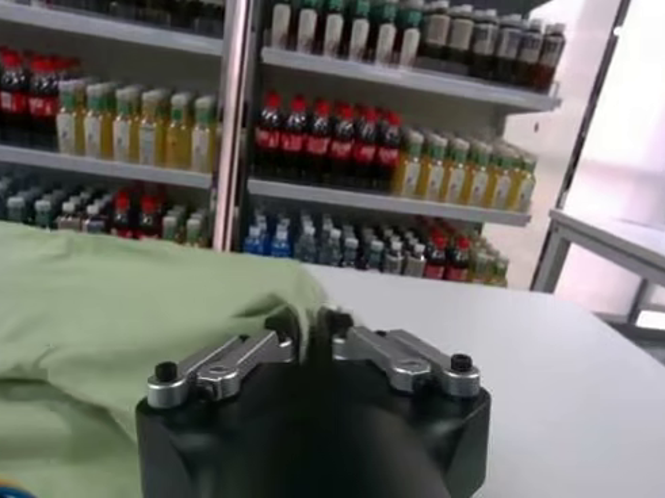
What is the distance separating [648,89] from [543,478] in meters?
2.281

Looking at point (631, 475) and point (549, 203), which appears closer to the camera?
point (631, 475)

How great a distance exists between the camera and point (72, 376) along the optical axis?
248 mm

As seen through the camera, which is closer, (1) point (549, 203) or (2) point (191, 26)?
(2) point (191, 26)

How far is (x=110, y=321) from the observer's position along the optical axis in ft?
1.080

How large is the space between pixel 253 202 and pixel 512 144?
3.006 feet

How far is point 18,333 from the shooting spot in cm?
29.6

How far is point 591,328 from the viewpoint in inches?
19.48

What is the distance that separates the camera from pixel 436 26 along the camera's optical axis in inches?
49.81

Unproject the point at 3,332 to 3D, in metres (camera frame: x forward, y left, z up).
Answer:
(0.294, 0.224, -0.057)

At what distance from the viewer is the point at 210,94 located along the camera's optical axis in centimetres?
150.8

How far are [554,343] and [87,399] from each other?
1.333 ft

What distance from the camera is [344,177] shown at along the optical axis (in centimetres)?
135.0

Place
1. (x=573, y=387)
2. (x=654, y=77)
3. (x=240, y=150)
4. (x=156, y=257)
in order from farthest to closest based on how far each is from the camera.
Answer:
(x=654, y=77) > (x=240, y=150) > (x=156, y=257) > (x=573, y=387)

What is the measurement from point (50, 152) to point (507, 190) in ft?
4.357

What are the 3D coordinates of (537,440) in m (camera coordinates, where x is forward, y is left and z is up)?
(0.297, -0.134, -0.126)

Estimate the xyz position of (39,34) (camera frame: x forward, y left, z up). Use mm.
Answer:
(1380, 925, 678)

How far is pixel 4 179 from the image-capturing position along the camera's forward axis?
52.96 inches

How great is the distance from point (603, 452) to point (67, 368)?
13.41 inches

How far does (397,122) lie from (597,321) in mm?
937

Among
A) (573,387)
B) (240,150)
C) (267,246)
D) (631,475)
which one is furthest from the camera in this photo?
(267,246)

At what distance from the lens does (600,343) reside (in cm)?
46.4
